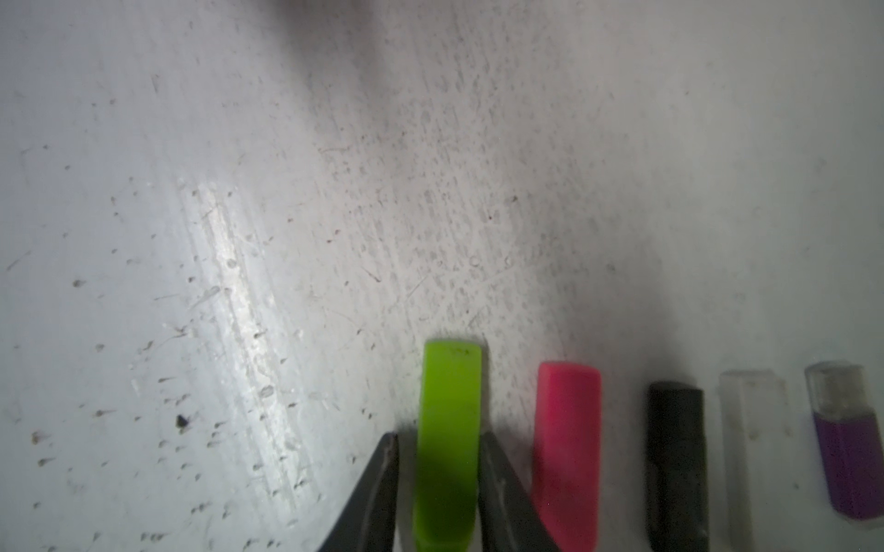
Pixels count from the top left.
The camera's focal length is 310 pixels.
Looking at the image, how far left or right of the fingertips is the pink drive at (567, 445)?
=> right by 4 centimetres
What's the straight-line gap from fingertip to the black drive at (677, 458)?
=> approximately 8 centimetres
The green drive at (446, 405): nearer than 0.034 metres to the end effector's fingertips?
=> yes
